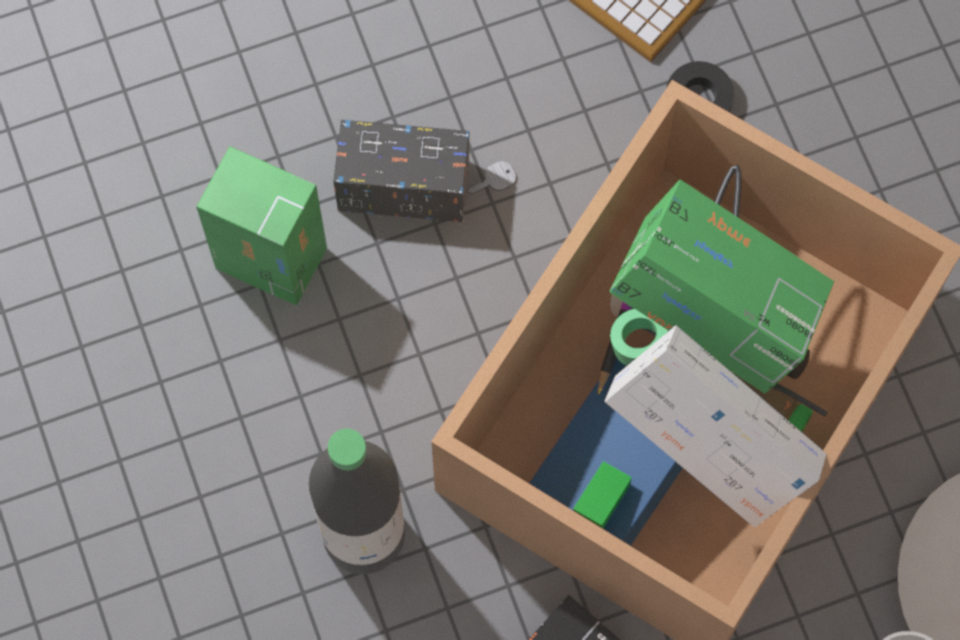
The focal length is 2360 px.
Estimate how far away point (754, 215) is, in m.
2.249
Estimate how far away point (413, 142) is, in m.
2.209
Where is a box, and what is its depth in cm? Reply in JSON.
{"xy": [716, 427], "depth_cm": 198.8}
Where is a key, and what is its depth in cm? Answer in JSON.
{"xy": [496, 177], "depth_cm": 227.6}
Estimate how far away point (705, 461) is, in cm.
201.2
